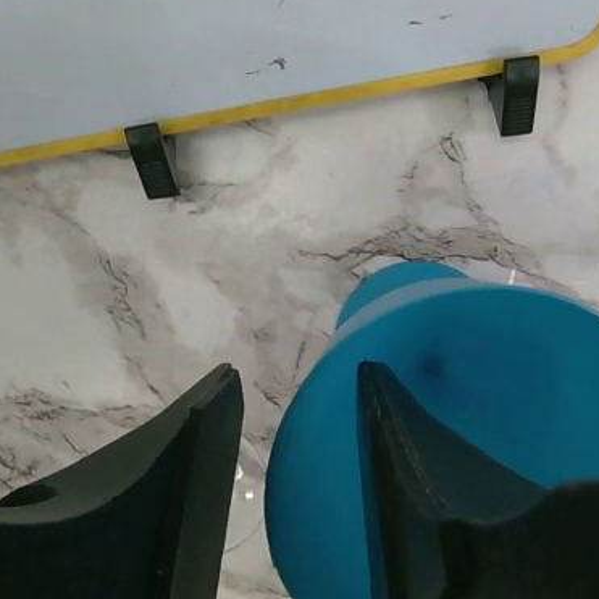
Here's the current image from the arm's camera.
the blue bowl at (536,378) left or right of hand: right
